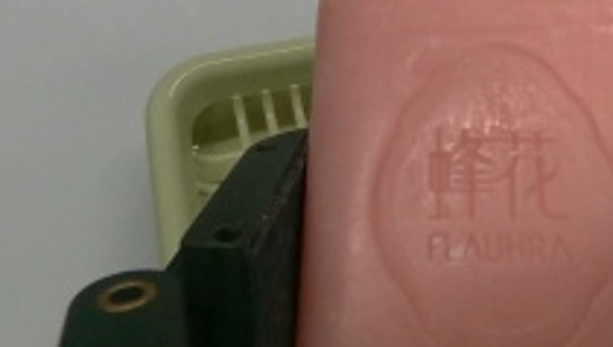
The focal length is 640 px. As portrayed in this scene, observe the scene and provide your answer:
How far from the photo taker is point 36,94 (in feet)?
0.735

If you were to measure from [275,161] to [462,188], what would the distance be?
0.026 meters

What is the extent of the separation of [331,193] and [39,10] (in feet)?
0.636

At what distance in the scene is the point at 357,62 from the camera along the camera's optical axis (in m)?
0.085

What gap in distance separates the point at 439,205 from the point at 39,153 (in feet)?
0.554

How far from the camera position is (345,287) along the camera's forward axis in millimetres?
79

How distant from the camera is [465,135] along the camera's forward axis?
7.9 centimetres

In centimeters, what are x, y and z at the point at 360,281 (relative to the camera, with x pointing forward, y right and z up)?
(7.8, 0.7, -1.3)

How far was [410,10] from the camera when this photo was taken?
8.5 cm

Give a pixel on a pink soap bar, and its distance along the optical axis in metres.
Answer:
(497,228), 0.076 metres

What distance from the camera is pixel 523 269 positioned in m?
0.075

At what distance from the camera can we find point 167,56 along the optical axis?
0.229 metres

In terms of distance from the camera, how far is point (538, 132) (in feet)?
0.255

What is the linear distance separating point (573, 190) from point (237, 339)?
4.4cm

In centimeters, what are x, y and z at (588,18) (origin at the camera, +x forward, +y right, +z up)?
(8.1, 3.8, 2.1)

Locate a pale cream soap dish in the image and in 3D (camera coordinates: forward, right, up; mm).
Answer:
(220, 100), at (194, -24, 22)
